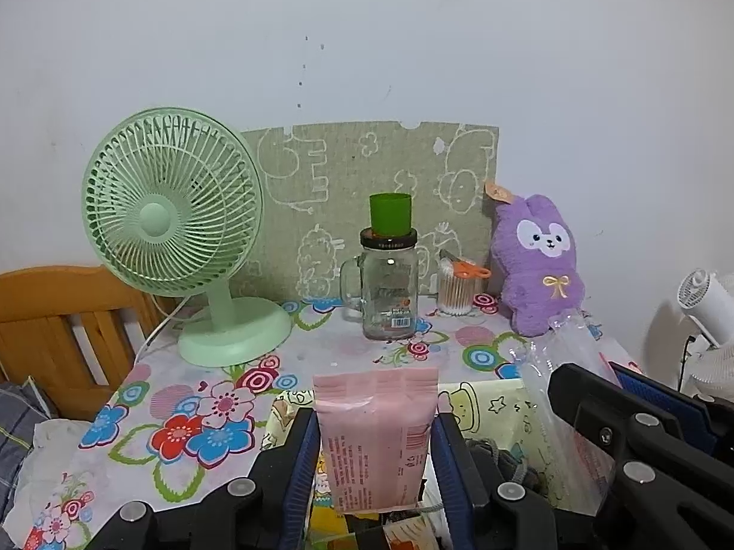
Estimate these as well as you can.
If the hand sits mid-frame, which side of it, left or right, has less room to spare because of the green fan at column 170, row 185?
Answer: left
Should a person facing the camera turn left to look at the green fan at column 170, row 185?
Answer: no
